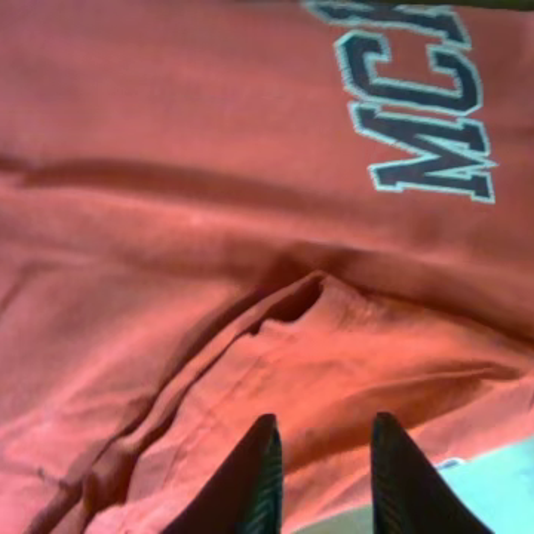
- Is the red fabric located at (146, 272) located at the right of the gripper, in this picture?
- No
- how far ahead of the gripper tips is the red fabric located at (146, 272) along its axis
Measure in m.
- About 0.058 m.
